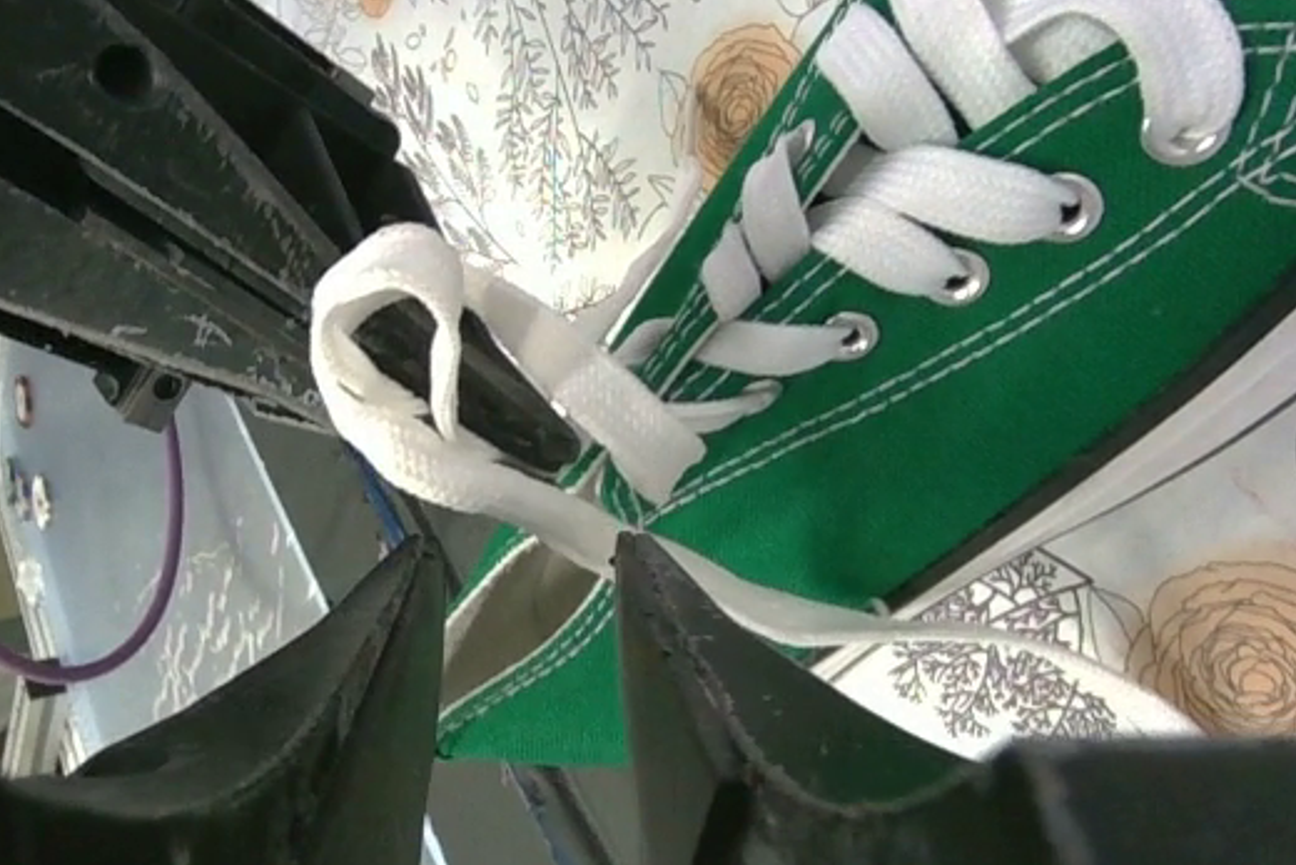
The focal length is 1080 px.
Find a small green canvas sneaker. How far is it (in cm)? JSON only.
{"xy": [1172, 115], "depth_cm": 12.9}
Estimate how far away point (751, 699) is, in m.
0.09
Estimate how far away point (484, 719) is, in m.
0.23
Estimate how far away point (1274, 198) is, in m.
0.13
